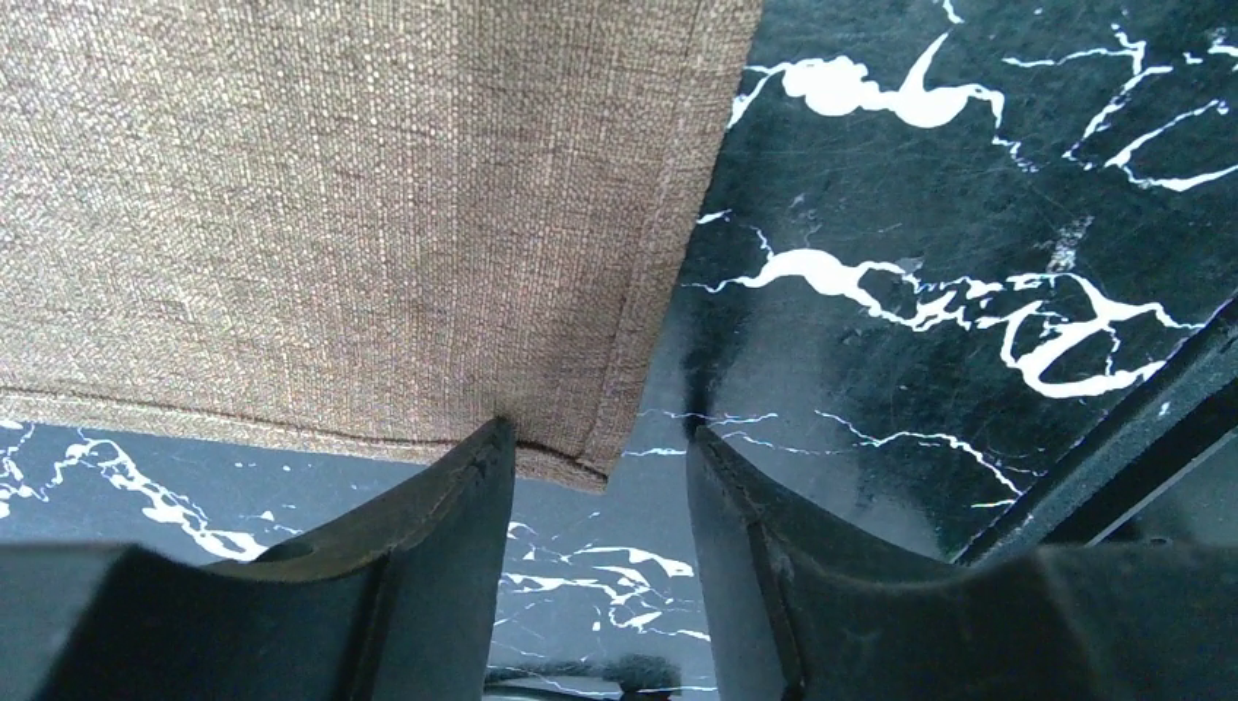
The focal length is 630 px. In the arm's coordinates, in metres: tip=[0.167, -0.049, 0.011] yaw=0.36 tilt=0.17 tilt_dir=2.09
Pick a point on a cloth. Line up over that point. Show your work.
Cloth: at (349, 200)
Going straight down, the gripper lands at: (597, 431)
Error right in the image ≈ -0.043 m
Error up in the image ≈ 0.059 m
Image right, in the arm's axes = (cos(yaw), sin(yaw)) = (cos(0.36), sin(0.36)) = (0.936, 0.352)
Image up, in the arm's axes = (-sin(yaw), cos(yaw)) = (-0.352, 0.936)
Move = error right * image right + error up * image up = -0.043 * (0.936, 0.352) + 0.059 * (-0.352, 0.936) = (-0.061, 0.040) m
Target = tip + move = (0.167, -0.049) + (-0.061, 0.040) = (0.106, -0.009) m
Distance to move = sqrt((-0.061)^2 + 0.040^2) = 0.073 m
Already lined up (within 0.02 m)? 0.073 >= 0.02, so no
